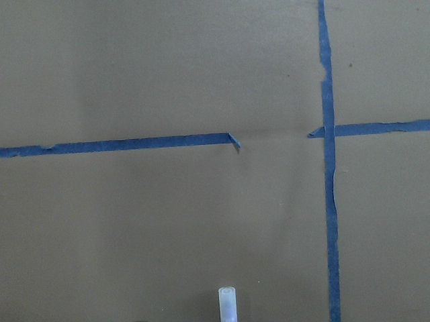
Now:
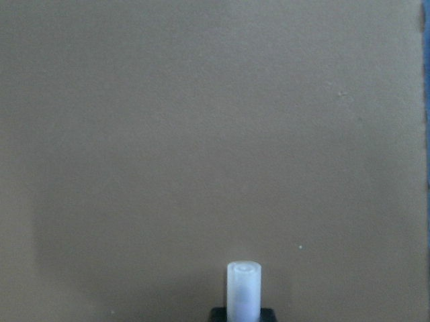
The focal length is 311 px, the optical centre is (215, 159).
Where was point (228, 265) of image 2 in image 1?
[219, 289]
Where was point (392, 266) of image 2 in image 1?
[309, 294]
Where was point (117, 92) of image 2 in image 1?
[166, 200]
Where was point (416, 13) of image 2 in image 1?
[321, 162]
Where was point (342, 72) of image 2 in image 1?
[281, 192]
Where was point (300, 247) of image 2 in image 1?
[258, 281]
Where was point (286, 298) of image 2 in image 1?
[251, 307]
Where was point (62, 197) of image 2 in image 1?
[139, 251]
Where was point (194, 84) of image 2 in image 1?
[205, 197]
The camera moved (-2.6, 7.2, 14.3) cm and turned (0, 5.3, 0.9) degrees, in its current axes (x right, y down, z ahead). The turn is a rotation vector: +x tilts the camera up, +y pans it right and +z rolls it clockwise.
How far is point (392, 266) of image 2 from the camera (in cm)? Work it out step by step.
Same point in image 1: (309, 294)
Lens distortion: small
With the camera's turn undone = (309, 294) rotated by (0, -5.3, -0.9) degrees = (280, 290)
Shift in x = 280 - 392 = -112 px
Pixels from centre = 280 - 215 = 65 px
Depth = (focal length * move right - pixels from centre * move ahead) / shift = (311 * (-2.6) - 65 * 14.3) / (-112) = (-808.6 - 929.5) / (-112) = -1738.1 / (-112) = 15.5 cm
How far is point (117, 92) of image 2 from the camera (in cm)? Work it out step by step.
Same point in image 1: (166, 200)
Lens distortion: small
With the camera's turn undone = (166, 200) rotated by (0, -5.3, -0.9) degrees = (137, 202)
Shift in y = 202 - 92 = 110 px
Pixels from centre = 202 - 159 = 43 px
Depth = (focal length * move down - pixels from centre * move ahead) / shift = (311 * 7.2 - 43 * 14.3) / 110 = (2239.2 - 614.9) / 110 = 1624.3 / 110 = 14.8 cm
